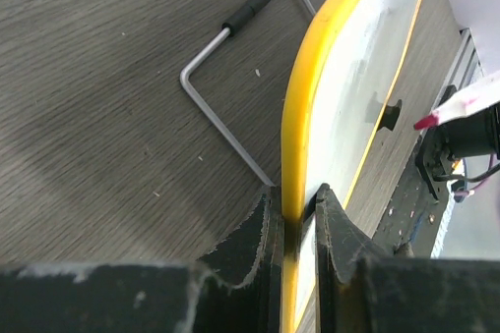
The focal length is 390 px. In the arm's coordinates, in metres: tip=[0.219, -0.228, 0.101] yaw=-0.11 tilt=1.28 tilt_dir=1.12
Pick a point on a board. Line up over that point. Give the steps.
Board: pixel (337, 52)
Spot straight below the gripper: (170, 210)
Offset right in the image ≈ -0.041 m (measured parallel to the ground, though from here the point appears right of the landing spot)
Offset up in the image ≈ 0.027 m
Image right, in the arm's axes = (cos(yaw), sin(yaw)) = (cos(-0.11), sin(-0.11)) = (0.994, -0.110)
Image up, in the arm's axes = (-sin(yaw), cos(yaw)) = (0.110, 0.994)
Move = offset right * image right + offset up * image up = -0.041 * (0.994, -0.110) + 0.027 * (0.110, 0.994) = (-0.038, 0.031) m
Target = tip + move = (0.219, -0.228) + (-0.038, 0.031) = (0.181, -0.197) m
Distance to move = sqrt((-0.038)^2 + 0.031^2) = 0.049 m
Lined up already (within 0.02 m)? 0.049 >= 0.02, so no
